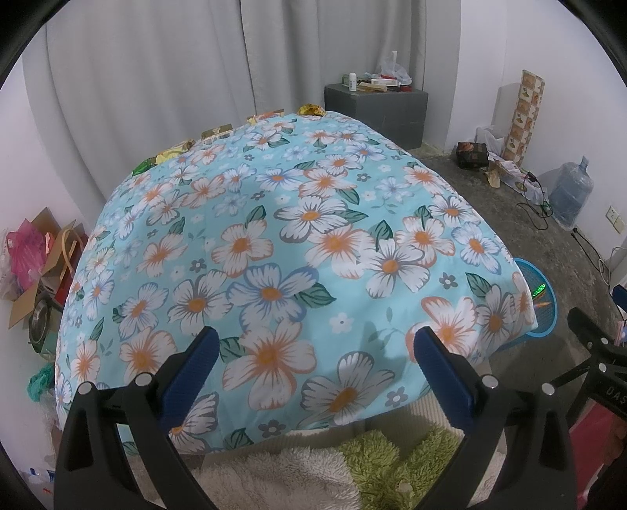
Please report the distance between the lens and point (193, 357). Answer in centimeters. 8.2 centimeters
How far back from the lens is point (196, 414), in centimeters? 12.9 centimeters
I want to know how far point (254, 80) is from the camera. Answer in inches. 34.9 inches
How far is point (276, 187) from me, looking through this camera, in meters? 0.288 meters
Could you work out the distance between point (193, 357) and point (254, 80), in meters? 1.245 meters
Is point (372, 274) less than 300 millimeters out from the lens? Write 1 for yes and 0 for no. 1
